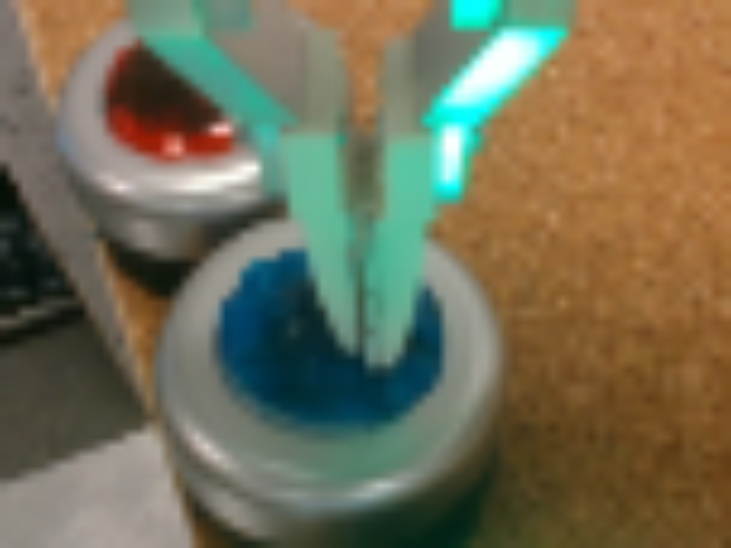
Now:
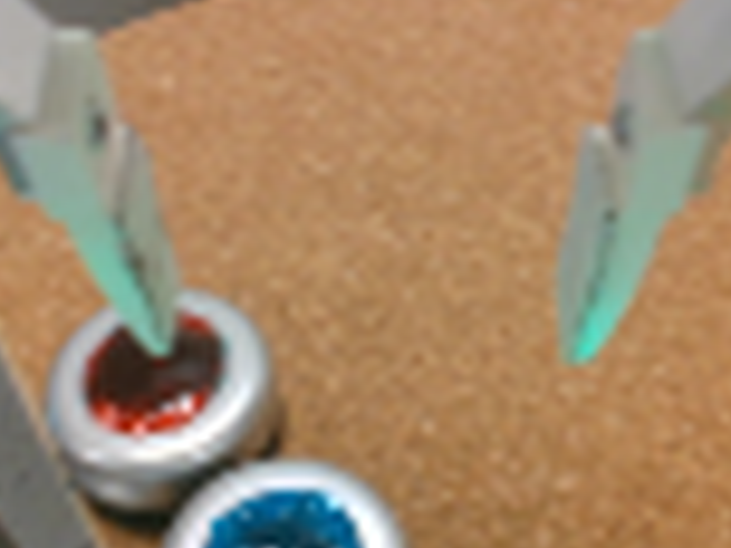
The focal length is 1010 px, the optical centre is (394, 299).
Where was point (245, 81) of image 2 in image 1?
out of view
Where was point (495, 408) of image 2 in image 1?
[644, 202]
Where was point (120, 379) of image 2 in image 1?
[149, 92]
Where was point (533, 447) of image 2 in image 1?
[691, 254]
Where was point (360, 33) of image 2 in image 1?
out of view
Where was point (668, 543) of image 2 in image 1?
out of view
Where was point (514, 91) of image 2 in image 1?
out of view
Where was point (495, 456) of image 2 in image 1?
[636, 260]
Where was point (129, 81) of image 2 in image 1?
out of view
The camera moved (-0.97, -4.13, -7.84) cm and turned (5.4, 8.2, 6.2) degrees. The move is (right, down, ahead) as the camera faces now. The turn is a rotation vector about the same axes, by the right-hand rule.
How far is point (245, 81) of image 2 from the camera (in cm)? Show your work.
Match in image 1: out of view, so can't triangulate
Depth ≈ 44.7 cm
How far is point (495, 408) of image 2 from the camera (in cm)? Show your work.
Match in image 1: (644, 202)
Lens distortion: small
Corrected for the turn = (644, 202) rotated by (-5.4, -8.2, -6.2) degrees = (488, 281)
Shift in y = 281 - 408 = -127 px
Pixels from centre = 281 - 299 = -18 px
Depth = (focal length * move down - pixels from centre * move ahead) / shift = (1010 * (-4.13) - (-18) * (-7.84)) / (-127) = (-4171.3 - 141.12) / (-127) = -4312.42 / (-127) = 34.0 cm
